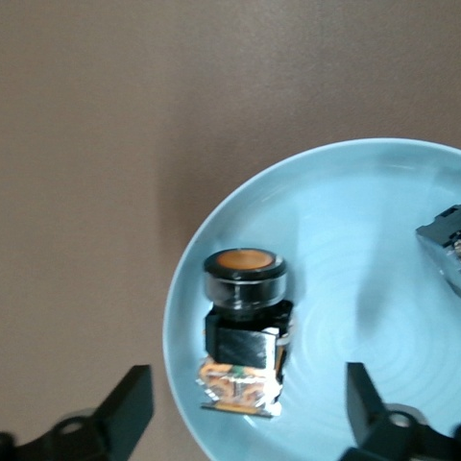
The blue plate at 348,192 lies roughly 91 mm from the fingertips.
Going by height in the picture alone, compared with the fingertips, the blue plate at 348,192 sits higher.
